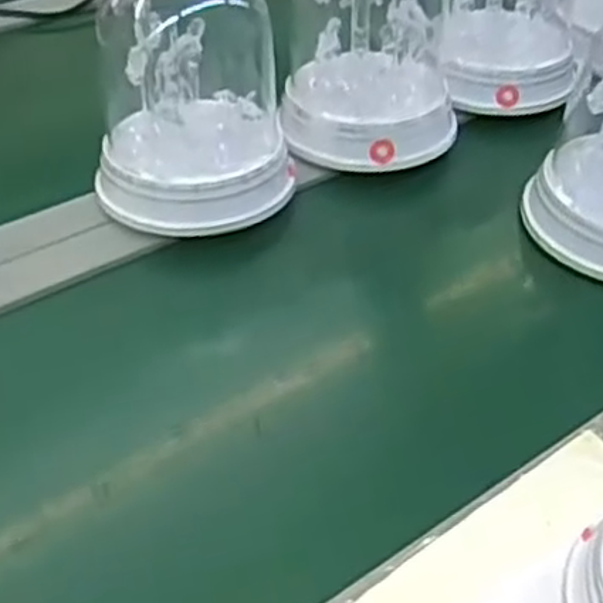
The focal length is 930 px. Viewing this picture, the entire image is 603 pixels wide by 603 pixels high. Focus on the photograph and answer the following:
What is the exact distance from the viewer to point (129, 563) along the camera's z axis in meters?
0.933

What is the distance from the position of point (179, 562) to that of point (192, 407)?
172 millimetres

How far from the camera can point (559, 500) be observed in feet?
1.766

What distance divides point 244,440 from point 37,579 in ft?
0.868

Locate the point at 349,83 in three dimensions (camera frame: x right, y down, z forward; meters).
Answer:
(0.040, -0.183, 0.776)

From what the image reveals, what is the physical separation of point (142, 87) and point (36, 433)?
1.151 feet

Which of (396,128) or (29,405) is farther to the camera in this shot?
(29,405)

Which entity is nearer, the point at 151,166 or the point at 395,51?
the point at 151,166

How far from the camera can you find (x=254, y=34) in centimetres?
65.0

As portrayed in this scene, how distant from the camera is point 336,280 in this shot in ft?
3.060

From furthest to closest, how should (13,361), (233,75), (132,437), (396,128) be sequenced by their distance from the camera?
(132,437), (13,361), (396,128), (233,75)

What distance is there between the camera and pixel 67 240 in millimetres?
698

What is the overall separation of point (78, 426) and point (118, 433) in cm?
4.3

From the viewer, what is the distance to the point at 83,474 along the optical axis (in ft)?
2.936

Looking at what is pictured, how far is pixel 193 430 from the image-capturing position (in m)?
0.957

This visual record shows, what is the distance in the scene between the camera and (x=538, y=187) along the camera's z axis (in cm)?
72.3

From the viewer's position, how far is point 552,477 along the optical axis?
548mm

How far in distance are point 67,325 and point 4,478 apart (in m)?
0.155

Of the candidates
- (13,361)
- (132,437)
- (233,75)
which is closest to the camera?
(233,75)

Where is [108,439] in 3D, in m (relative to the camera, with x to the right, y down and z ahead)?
(-0.186, 0.133, 0.901)

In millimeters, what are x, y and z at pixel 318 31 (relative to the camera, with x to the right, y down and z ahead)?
(14, -224, 771)

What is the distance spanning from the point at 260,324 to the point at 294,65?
26.0 cm

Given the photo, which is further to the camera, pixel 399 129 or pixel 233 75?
pixel 399 129
